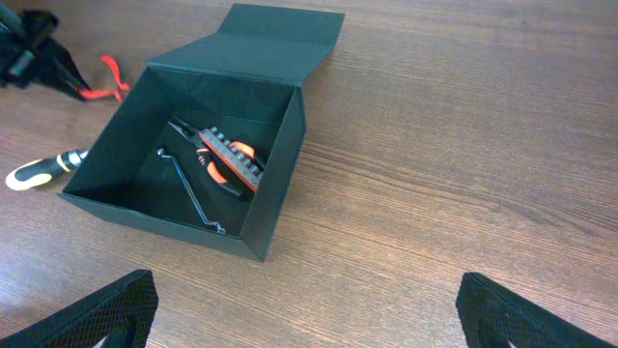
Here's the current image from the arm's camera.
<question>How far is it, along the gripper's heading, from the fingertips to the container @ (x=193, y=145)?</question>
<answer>Roughly 12.7 inches ahead of the tips.</answer>
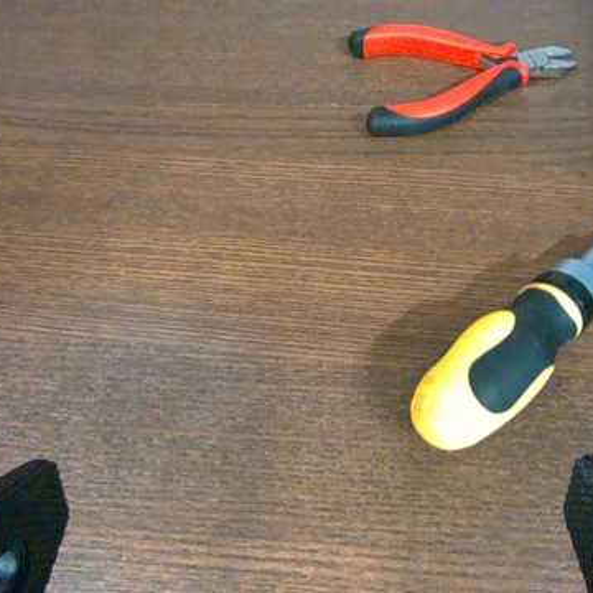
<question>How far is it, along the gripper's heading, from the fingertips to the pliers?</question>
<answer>Roughly 7.3 inches ahead of the tips.</answer>
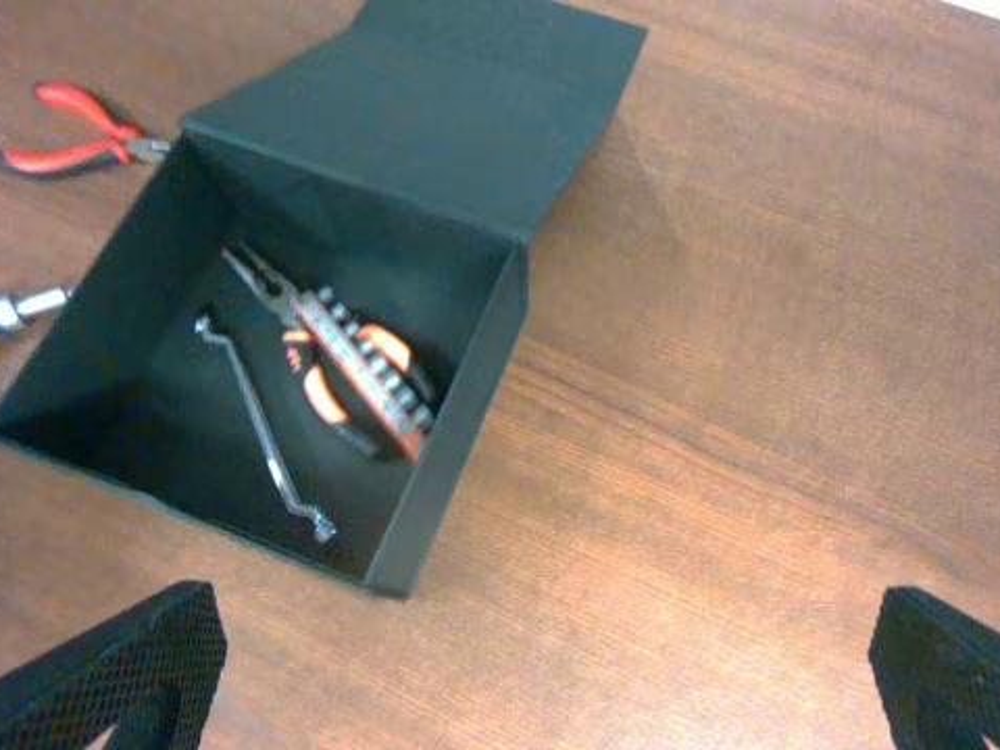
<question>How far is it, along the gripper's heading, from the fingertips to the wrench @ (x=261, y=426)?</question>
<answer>Roughly 10.3 inches ahead of the tips.</answer>
